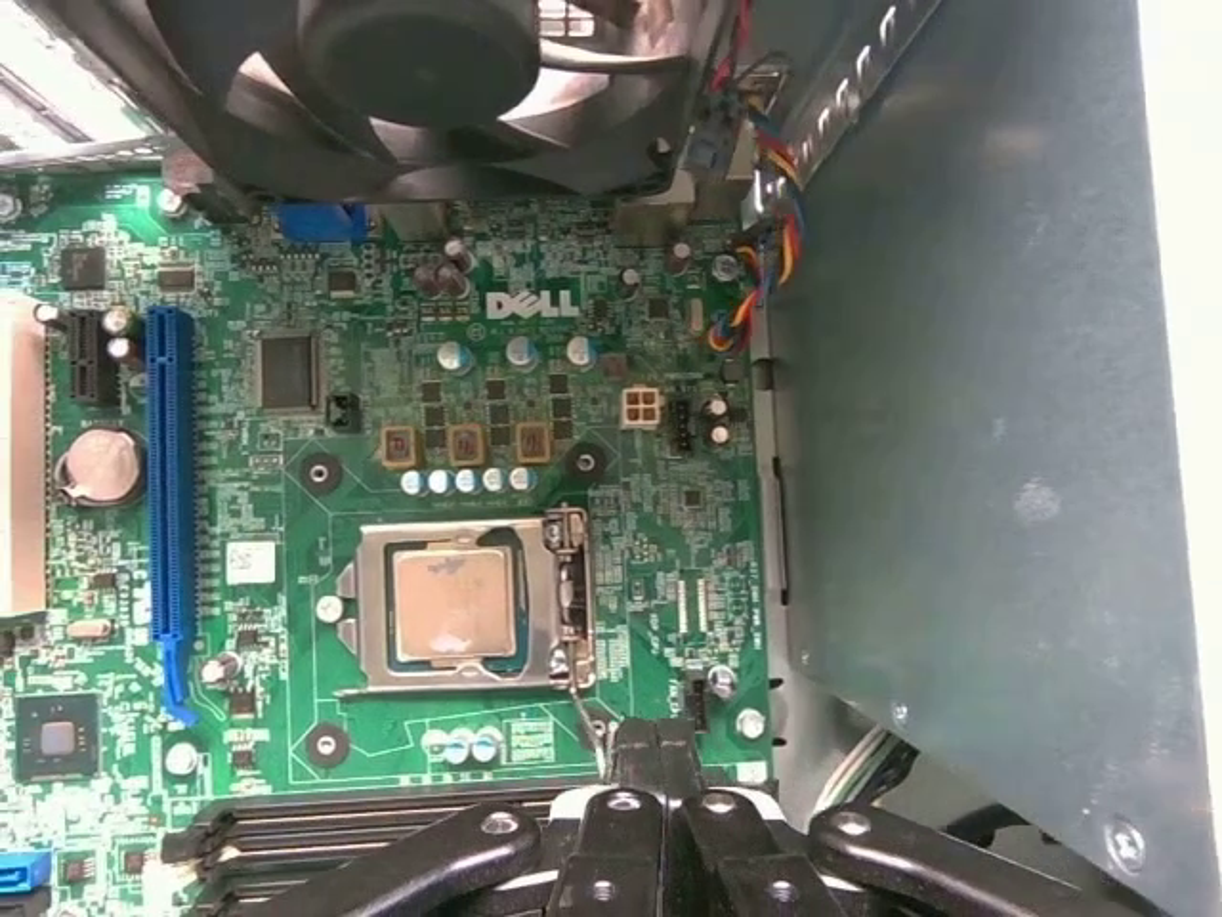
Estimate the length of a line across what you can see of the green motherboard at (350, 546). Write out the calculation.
Real size ~ 19.9 cm
Edges: (48, 546), (758, 546)
Size in pixels = 758 - 48 = 710 px
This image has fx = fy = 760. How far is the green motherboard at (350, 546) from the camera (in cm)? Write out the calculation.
Depth = focal length * real size / size in pixels = 760 * 19.9 / 710 = 21.3 cm
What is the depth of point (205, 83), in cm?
13.1
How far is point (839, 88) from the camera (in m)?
0.164
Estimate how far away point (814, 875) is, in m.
0.088
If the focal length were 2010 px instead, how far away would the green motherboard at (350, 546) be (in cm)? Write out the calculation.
Depth = focal length * real size / size in pixels = 2010 * 19.9 / 710 = 56.3 cm
